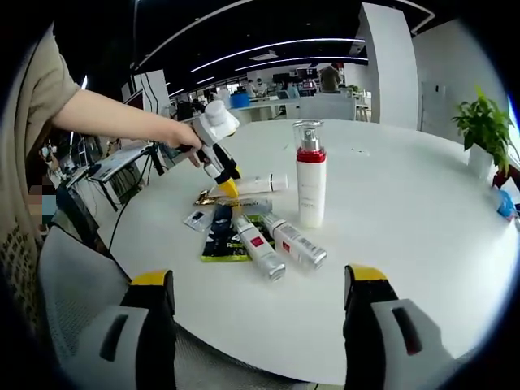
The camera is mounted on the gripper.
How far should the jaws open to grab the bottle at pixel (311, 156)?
Approximately 4 cm
